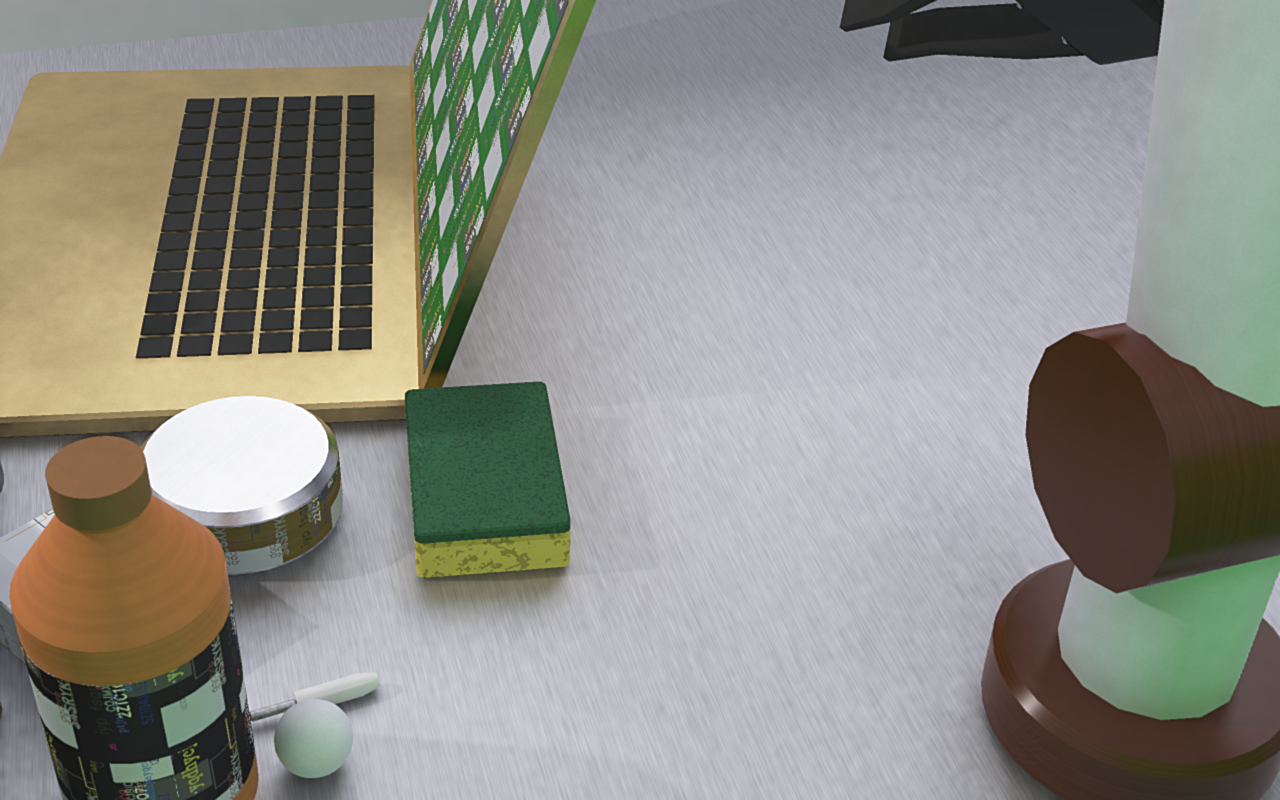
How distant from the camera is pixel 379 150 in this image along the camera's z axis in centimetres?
95.7

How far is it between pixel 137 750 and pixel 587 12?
1.077 ft

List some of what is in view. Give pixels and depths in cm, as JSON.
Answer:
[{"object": "sponge", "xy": [485, 480], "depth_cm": 70.7}, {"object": "laptop", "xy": [265, 224], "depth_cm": 88.9}]

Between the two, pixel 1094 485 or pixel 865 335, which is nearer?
pixel 1094 485

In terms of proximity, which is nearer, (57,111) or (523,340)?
(523,340)

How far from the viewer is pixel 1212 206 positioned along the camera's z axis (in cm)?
50.1

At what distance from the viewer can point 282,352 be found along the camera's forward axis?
2.619 ft

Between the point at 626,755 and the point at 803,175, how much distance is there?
0.45 meters

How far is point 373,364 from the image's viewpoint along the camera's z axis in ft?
2.60

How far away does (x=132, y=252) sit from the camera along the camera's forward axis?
0.86 m

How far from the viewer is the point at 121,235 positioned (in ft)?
2.87

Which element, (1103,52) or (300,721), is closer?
(300,721)

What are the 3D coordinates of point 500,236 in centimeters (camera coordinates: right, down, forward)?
(-6.1, -7.1, 72.3)

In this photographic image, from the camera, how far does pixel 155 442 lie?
706 millimetres

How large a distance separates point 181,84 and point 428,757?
1.795ft

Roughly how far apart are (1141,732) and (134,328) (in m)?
0.50

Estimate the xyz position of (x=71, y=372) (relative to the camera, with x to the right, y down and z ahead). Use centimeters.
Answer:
(-26.7, -1.3, 78.0)

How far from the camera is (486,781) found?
613mm
